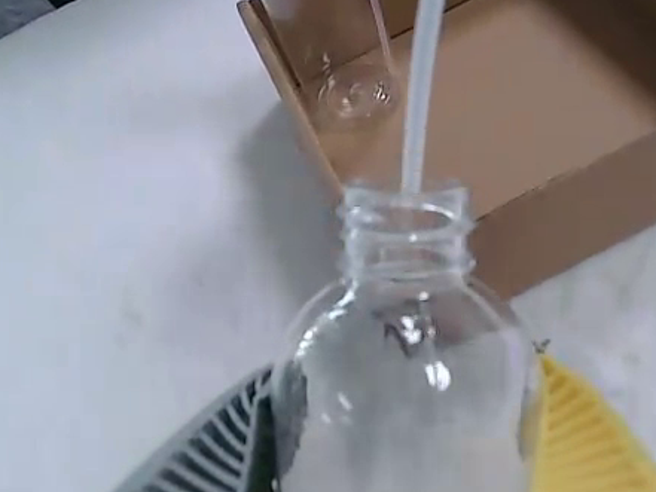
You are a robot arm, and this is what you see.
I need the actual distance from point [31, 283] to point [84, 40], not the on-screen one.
I get 20.5 centimeters.

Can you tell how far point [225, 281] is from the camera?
30.2 centimeters.

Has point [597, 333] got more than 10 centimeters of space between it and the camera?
yes

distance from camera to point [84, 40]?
Close to 47.8 centimeters.

